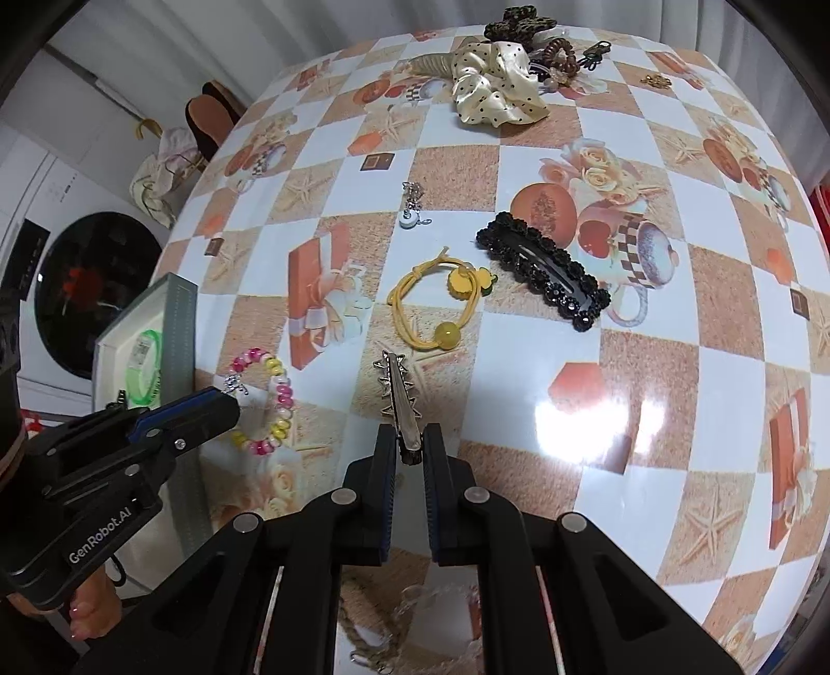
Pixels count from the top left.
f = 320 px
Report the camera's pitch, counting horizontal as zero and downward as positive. about 67°
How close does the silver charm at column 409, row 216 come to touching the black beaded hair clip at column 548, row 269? about 3.7cm
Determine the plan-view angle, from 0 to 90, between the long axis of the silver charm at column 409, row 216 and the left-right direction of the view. about 88°
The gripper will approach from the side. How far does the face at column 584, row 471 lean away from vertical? about 90°
